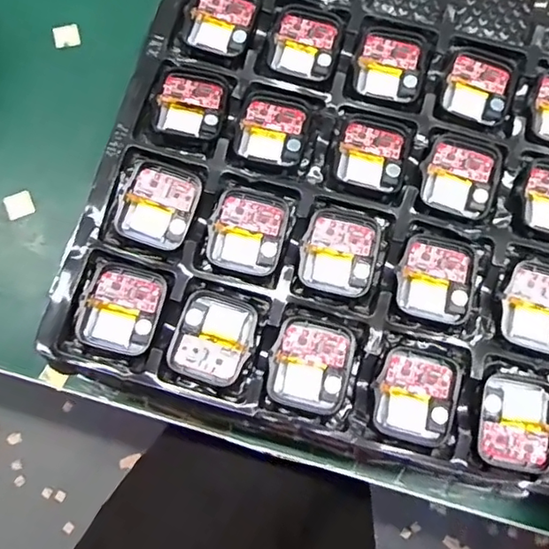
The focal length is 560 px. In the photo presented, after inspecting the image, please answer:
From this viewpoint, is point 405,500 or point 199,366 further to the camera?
point 405,500

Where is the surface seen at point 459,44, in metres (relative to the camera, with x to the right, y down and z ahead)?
(0.102, -0.127, 0.310)

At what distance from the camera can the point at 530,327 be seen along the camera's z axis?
273 mm

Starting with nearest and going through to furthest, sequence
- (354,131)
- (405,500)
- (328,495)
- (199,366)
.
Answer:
(199,366) < (354,131) < (328,495) < (405,500)

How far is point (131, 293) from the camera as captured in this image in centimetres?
27.8

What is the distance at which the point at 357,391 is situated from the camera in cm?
27.2

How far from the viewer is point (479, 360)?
26.6 cm

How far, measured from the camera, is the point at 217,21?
31.4cm

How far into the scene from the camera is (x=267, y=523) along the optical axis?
430 mm

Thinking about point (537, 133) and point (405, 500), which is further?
point (405, 500)

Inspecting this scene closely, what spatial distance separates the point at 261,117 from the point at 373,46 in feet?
0.246

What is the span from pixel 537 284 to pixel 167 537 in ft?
1.062

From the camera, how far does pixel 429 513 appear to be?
0.972 m

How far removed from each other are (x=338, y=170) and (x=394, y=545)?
0.858 metres

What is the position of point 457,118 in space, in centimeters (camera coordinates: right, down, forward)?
(9.9, -8.5, 30.4)

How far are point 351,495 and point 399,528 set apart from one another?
0.587 meters

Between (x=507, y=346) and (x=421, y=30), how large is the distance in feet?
0.589

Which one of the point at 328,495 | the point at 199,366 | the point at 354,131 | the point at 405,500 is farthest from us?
the point at 405,500

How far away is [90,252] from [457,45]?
0.226m

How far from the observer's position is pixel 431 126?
0.982ft

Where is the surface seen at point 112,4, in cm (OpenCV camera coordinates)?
(-11.0, -18.4, 38.6)

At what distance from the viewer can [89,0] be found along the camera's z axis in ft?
1.250
